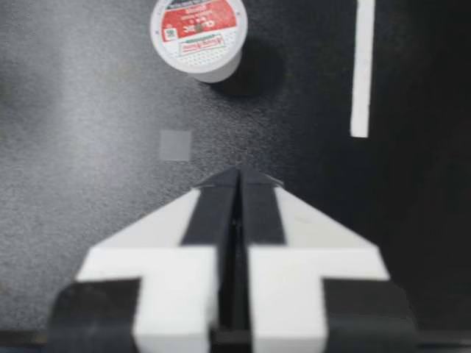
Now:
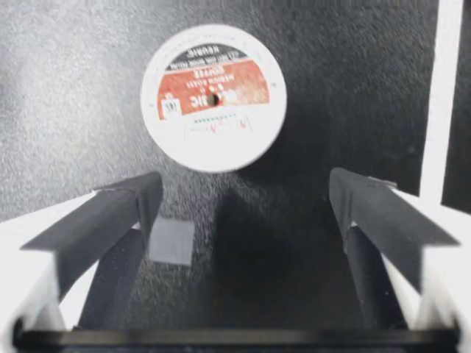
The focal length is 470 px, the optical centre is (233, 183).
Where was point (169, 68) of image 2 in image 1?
[168, 7]
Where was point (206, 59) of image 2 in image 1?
[193, 1]
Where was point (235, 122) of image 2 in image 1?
[214, 40]
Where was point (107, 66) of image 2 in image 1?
[124, 23]
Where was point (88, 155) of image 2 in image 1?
[113, 87]
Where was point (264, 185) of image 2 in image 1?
[240, 100]
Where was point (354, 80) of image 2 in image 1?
[301, 22]
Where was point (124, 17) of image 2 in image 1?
out of view
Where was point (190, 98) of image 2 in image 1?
[183, 27]
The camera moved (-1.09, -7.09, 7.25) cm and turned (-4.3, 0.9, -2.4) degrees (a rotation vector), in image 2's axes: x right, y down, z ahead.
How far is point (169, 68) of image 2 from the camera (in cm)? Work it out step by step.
In image 1: (168, 7)
Lens distortion: small
Without the rotation = (168, 7) rotated by (4.3, -0.9, 2.4) degrees = (167, -38)
Disparity in y = -38 − 68 = -106 px
Pixels from centre = -38 − 183 = -221 px
Depth = (focal length × move down − pixels from centre × move ahead) / disparity = (470 × (-7.09) − (-221) × 7.25) / (-106) = (-3332.3 − (-1602.25)) / (-106) = -1730.05 / (-106) = 16.3 cm
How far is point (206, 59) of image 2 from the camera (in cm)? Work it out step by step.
In image 1: (193, 1)
Lens distortion: small
Without the rotation = (193, 1) rotated by (4.3, -0.9, 2.4) degrees = (193, -43)
Disparity in y = -43 − 59 = -102 px
Pixels from centre = -43 − 183 = -226 px
Depth = (focal length × move down − pixels from centre × move ahead) / disparity = (470 × (-7.09) − (-226) × 7.25) / (-102) = (-3332.3 − (-1638.5)) / (-102) = -1693.8 / (-102) = 16.6 cm
